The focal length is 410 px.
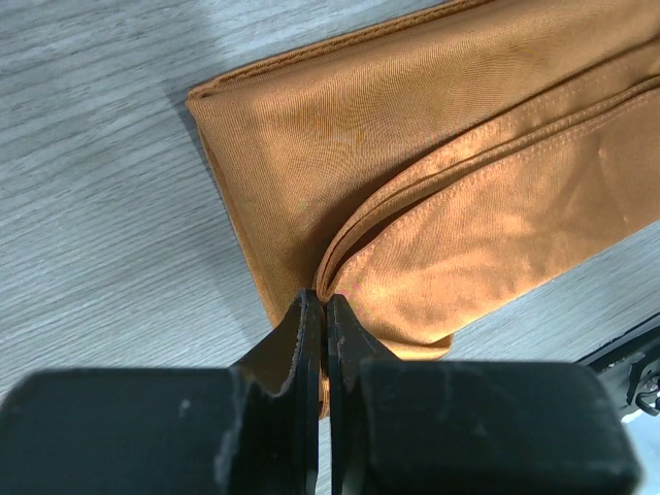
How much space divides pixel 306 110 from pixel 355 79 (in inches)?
0.76

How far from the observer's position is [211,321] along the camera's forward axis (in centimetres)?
16.7

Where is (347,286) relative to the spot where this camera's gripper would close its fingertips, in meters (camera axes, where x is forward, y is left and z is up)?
(0.021, -0.010, 0.003)

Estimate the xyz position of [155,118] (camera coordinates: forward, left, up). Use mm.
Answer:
(124, 54, 40)

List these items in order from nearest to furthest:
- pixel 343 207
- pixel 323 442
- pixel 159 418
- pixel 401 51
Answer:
pixel 159 418 → pixel 401 51 → pixel 343 207 → pixel 323 442

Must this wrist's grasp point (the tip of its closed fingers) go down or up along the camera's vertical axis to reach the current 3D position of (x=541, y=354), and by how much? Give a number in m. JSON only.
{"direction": "down", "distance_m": 0.058}

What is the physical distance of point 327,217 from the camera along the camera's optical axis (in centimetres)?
16.0

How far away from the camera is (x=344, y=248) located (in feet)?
0.541

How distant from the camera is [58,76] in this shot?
0.360ft

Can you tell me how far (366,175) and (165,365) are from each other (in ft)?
0.375

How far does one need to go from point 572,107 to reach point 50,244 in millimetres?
220

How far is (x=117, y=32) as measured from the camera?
11.0 cm

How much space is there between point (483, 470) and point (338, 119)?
0.421ft

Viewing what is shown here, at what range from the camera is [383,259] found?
0.173 meters

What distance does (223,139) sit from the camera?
130 mm

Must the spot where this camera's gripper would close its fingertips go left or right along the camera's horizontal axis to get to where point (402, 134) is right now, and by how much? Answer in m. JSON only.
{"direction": "right", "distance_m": 0.031}

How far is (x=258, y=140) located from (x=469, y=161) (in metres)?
0.093

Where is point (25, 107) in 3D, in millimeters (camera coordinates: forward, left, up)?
(110, 84, 39)

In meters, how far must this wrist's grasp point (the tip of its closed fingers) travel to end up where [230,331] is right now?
0.050

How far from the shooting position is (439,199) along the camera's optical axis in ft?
0.574

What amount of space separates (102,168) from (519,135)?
16.7cm

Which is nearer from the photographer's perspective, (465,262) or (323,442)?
(465,262)

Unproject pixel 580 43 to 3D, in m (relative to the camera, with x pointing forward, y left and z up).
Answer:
(0.167, -0.104, 0.086)

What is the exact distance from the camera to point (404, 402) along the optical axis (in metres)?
0.032

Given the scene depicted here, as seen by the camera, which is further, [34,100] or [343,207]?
[343,207]

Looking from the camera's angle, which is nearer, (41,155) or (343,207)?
(41,155)

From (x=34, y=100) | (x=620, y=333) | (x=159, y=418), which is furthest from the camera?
(x=620, y=333)
